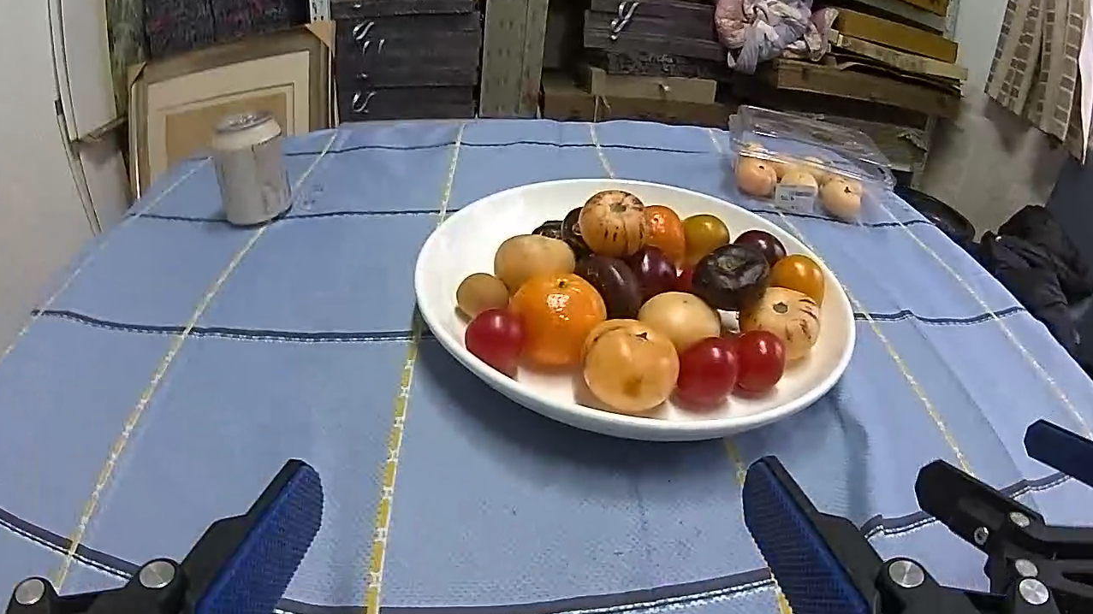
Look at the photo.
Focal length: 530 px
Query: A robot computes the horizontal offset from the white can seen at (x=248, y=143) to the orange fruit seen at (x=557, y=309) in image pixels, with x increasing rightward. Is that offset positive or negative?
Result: positive
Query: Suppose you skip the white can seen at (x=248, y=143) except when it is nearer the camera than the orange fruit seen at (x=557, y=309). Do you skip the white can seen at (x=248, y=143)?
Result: yes
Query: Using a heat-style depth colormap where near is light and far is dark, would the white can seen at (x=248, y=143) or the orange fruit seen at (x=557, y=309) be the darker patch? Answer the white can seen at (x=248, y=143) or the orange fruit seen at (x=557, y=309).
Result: the white can
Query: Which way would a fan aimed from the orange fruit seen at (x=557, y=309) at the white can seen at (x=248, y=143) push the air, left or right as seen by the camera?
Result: left
